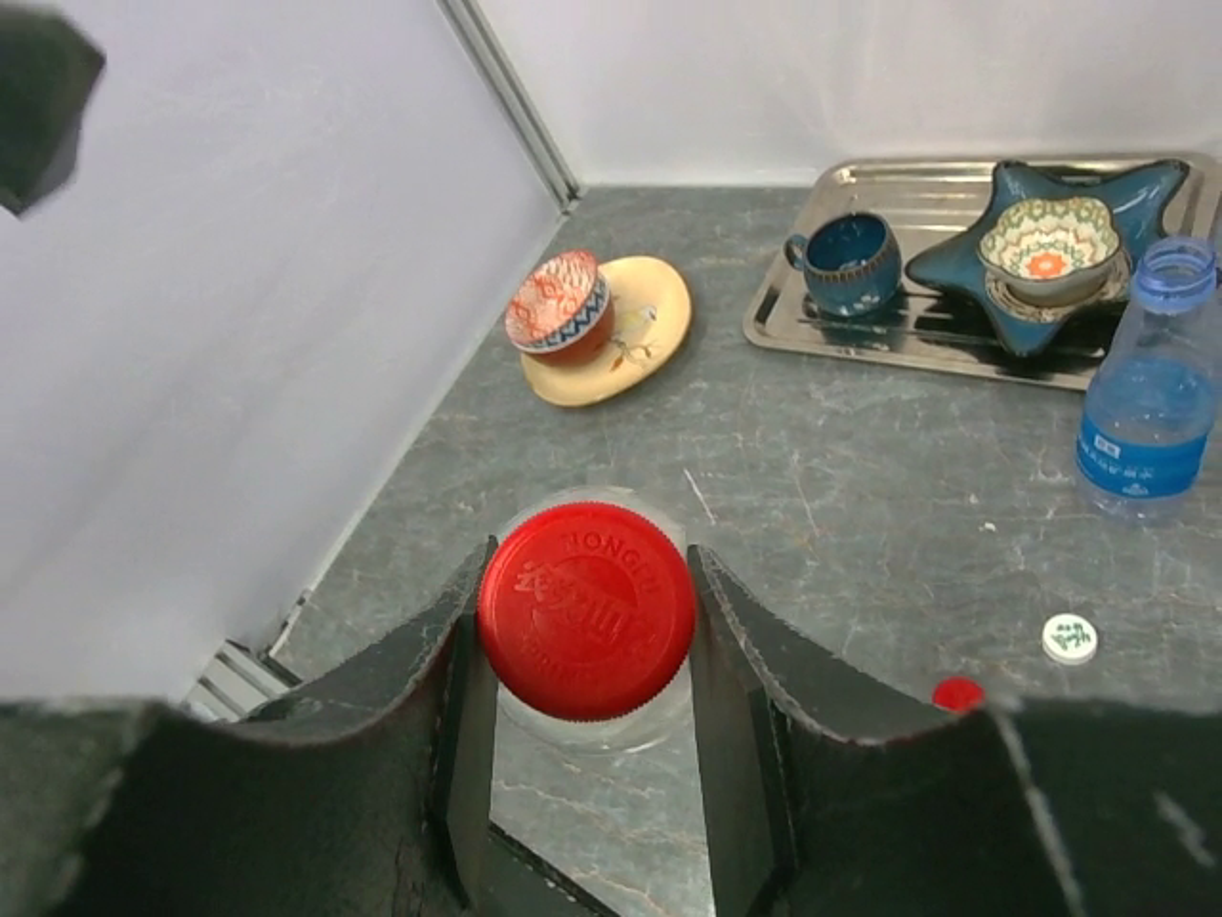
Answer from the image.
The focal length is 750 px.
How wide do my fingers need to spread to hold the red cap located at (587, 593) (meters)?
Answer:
0.031
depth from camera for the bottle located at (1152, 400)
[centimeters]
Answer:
39.9
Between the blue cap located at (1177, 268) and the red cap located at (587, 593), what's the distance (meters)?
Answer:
0.378
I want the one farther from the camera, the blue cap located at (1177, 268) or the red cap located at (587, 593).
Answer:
blue cap
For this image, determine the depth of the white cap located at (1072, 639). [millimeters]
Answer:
465
